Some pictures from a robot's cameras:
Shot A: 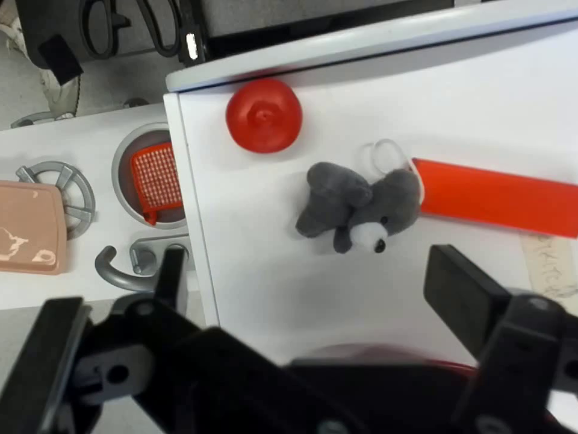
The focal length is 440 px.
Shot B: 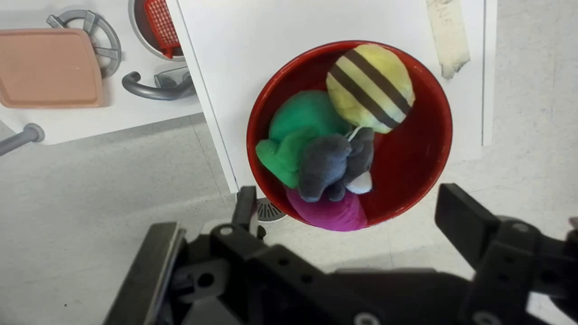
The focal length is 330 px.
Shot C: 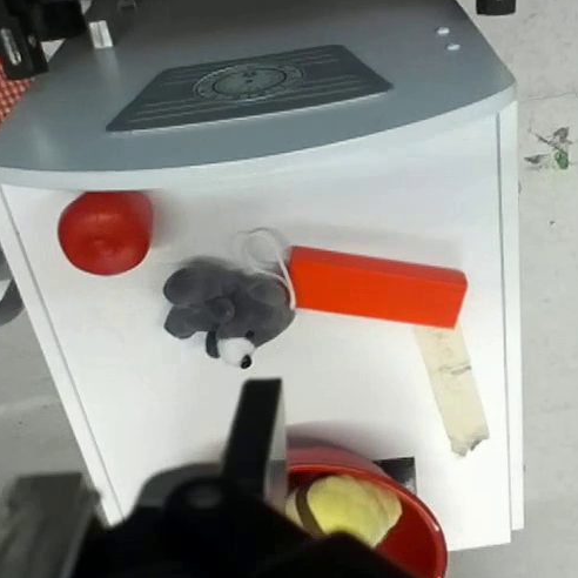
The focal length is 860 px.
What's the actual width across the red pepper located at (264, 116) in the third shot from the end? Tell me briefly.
Roughly 0.039 meters.

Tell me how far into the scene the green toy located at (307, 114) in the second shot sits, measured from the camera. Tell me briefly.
Roughly 0.247 meters.

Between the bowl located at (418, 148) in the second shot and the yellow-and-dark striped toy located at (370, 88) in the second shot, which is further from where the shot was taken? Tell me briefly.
The bowl is further away.

